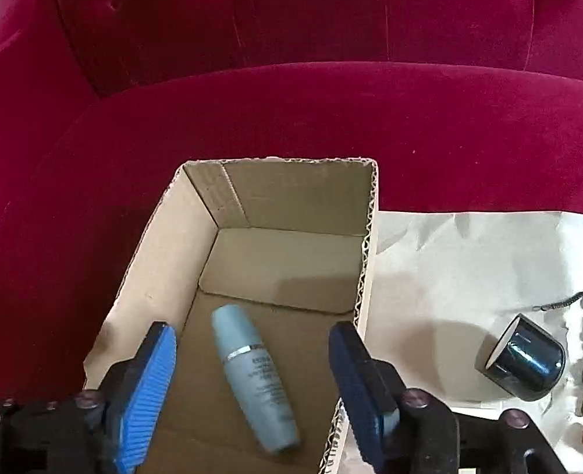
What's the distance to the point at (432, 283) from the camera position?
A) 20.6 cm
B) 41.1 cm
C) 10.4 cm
A
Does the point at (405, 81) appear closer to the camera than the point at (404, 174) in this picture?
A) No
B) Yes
A
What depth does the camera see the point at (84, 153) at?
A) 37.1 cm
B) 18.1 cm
A
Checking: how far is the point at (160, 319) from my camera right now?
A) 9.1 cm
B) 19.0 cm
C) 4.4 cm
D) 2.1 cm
B
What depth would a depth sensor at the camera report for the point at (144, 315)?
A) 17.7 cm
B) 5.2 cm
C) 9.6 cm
A
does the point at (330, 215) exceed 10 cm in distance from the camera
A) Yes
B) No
A
